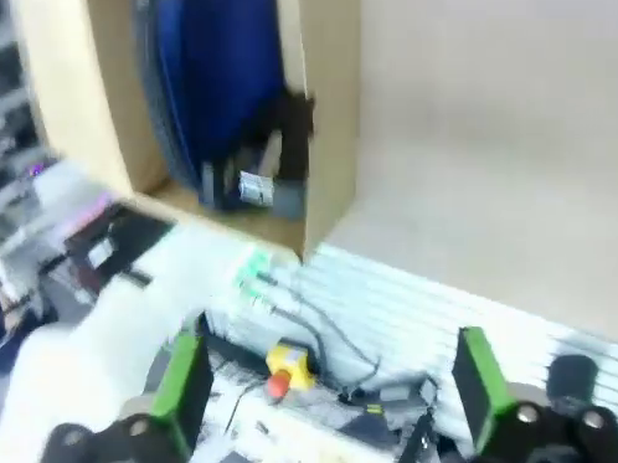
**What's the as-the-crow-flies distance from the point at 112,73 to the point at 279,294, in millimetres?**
475 millimetres

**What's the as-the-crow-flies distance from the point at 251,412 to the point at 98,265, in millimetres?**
1391 millimetres

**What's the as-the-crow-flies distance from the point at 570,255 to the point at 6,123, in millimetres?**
2390 millimetres

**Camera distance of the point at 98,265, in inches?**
75 inches

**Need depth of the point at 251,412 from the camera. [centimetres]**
84 centimetres

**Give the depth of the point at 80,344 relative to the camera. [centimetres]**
47 centimetres

